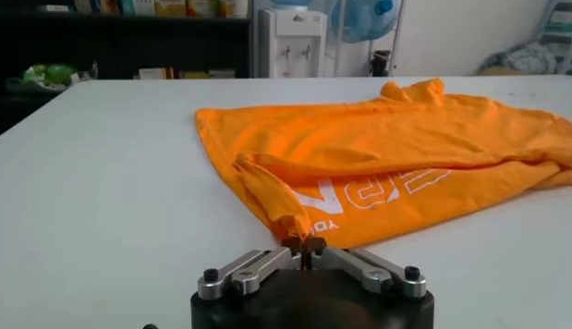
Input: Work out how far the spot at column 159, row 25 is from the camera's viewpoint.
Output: around 5.4 ft
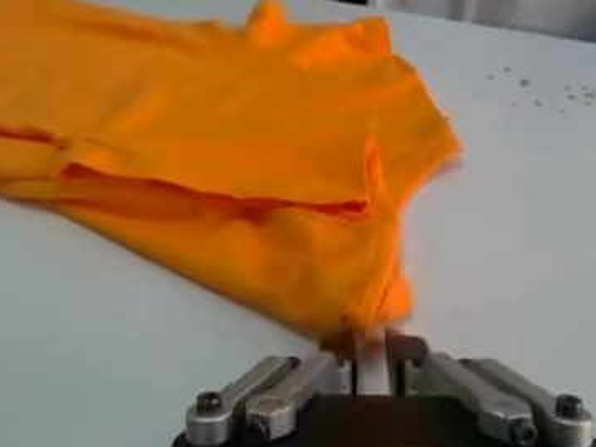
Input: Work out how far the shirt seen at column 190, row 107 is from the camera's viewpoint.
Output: around 1.3 ft
